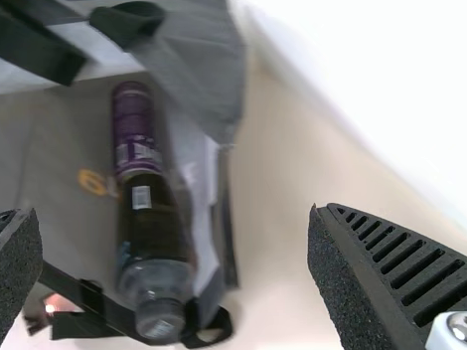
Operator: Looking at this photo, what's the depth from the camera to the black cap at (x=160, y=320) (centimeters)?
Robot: Its depth is about 32.5 centimeters.
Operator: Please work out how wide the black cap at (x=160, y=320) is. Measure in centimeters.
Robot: Looks like 4.1 centimeters.
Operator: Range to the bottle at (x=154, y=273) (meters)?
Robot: About 0.347 meters from the camera.
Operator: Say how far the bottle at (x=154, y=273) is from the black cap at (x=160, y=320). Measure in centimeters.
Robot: Around 4.2 centimeters, point to point.
